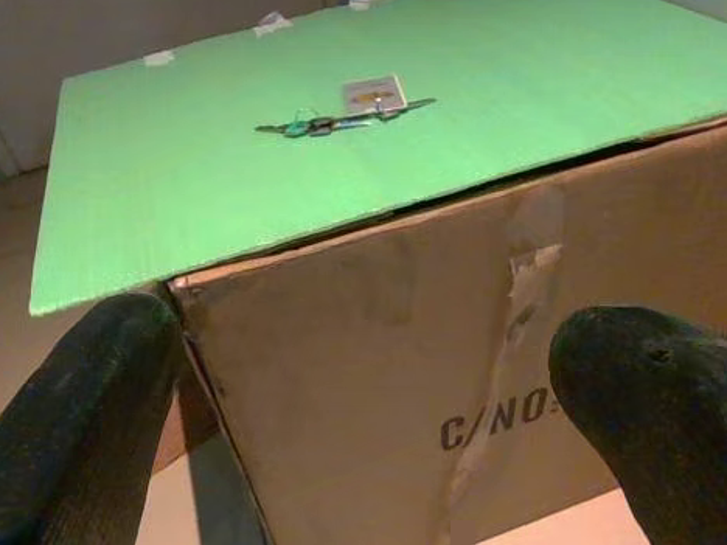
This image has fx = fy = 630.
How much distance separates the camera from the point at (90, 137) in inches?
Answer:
23.0 inches
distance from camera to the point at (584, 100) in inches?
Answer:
20.2 inches
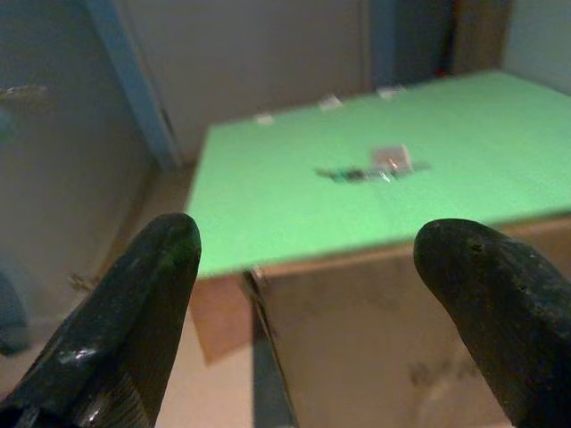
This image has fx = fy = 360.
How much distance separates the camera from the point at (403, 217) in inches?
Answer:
16.2 inches
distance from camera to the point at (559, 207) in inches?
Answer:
15.0 inches
